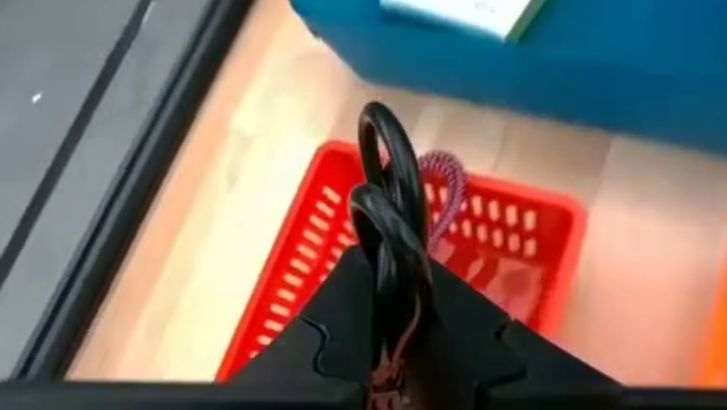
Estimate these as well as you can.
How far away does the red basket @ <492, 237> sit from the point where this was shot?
0.240 m
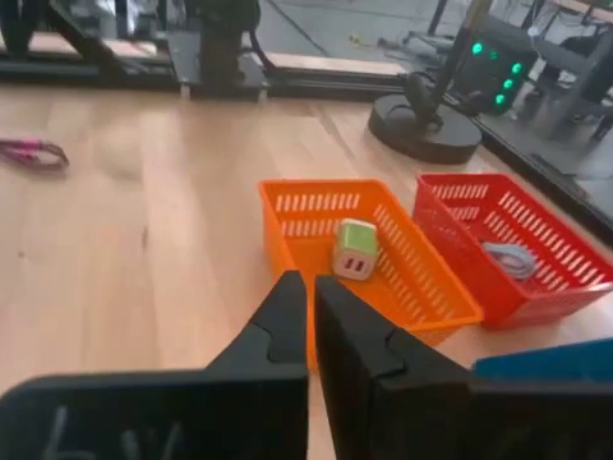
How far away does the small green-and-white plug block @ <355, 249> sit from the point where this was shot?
0.326 m
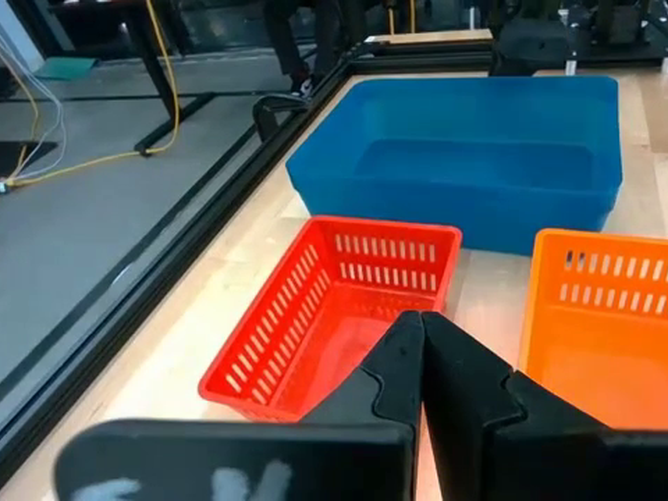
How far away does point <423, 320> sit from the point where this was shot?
0.098 m
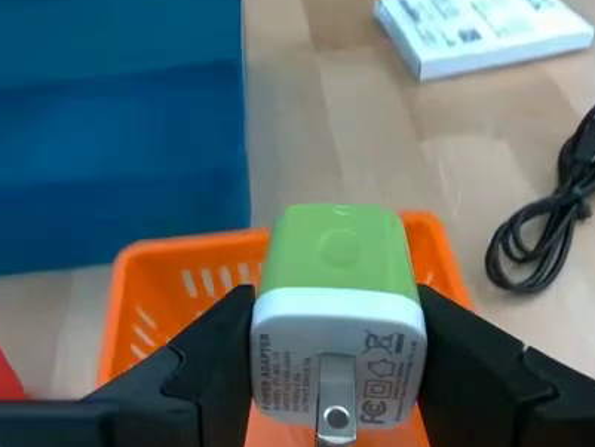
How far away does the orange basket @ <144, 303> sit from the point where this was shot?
0.174 m
